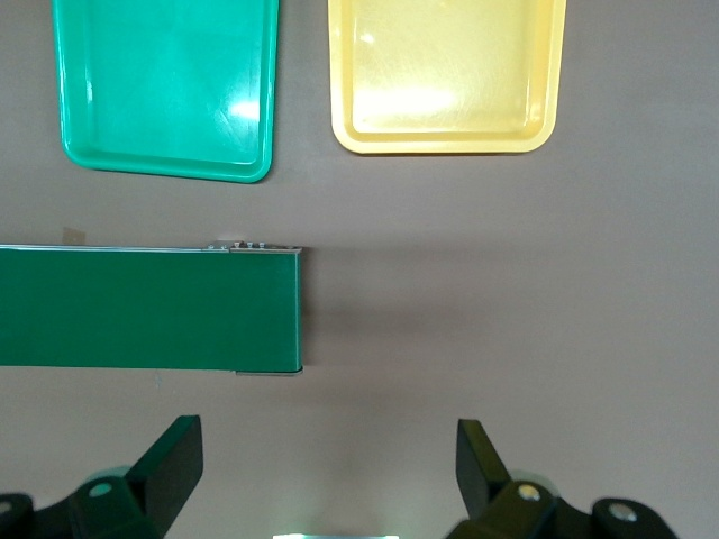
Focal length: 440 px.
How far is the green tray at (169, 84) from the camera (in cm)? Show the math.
Actual span ~ 25.4 cm
Edges: (58, 91), (274, 91)
Apparent span = 274 - 58 = 216 px
Distance from the camera = focal length * actual span / apparent span = 440 * 25.4 / 216 = 51.7 cm
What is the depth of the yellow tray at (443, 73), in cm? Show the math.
Actual span ~ 26.7 cm
Edges: (330, 76), (558, 76)
Apparent span = 558 - 330 = 228 px
Distance from the camera = focal length * actual span / apparent span = 440 * 26.7 / 228 = 51.5 cm
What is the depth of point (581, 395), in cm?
62.1
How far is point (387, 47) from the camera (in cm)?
51.5
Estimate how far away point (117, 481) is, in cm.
10.9
